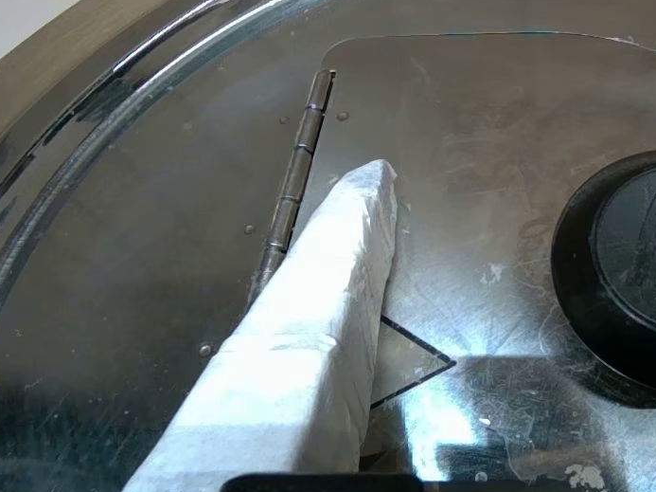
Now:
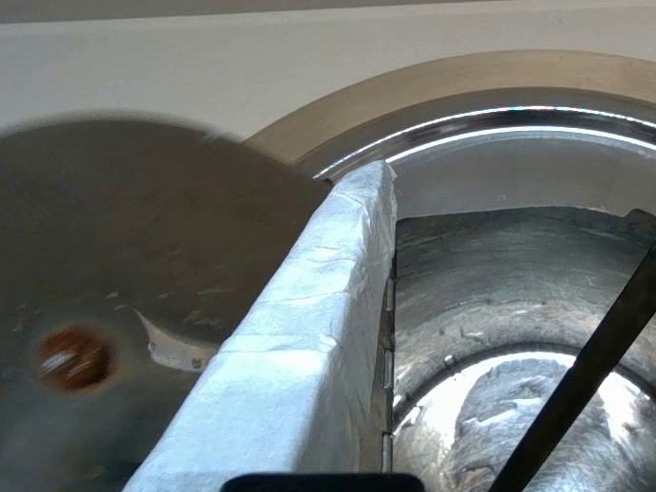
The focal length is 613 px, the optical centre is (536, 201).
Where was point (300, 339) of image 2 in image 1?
on the gripper
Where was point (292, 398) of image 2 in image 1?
on the gripper
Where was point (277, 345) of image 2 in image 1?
on the gripper
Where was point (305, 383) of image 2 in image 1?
on the gripper
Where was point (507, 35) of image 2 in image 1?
out of view
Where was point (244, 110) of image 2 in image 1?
out of view
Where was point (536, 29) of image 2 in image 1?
out of view
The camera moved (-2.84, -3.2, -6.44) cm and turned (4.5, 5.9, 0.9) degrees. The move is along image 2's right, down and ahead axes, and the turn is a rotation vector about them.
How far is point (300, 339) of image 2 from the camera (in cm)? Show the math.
Same point in image 1: it moves with the camera, so can't triangulate
Depth ~ 8.4 cm
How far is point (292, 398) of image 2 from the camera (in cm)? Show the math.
Same point in image 1: it moves with the camera, so can't triangulate
Depth ~ 7.5 cm
